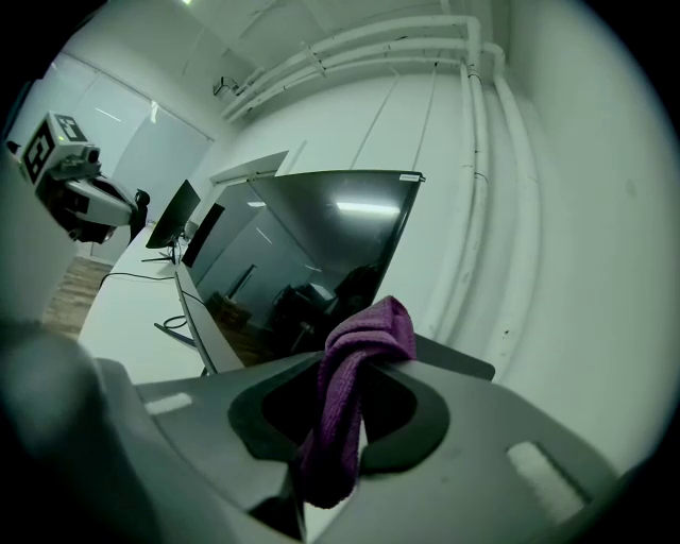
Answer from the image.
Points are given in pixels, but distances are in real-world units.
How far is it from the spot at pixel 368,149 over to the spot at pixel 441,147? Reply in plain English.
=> Straight line: 36.0cm.
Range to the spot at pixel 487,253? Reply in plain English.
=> It's 41.4cm away.
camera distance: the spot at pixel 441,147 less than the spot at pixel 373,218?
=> no
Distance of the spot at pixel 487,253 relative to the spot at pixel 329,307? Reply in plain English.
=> Around 56.6cm.
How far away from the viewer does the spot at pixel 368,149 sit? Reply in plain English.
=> About 71.1cm.
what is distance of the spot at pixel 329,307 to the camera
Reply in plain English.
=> That's 15.0cm.
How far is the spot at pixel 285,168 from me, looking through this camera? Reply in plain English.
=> Its depth is about 95.5cm.
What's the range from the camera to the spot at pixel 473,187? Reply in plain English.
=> Depth: 38.2cm.
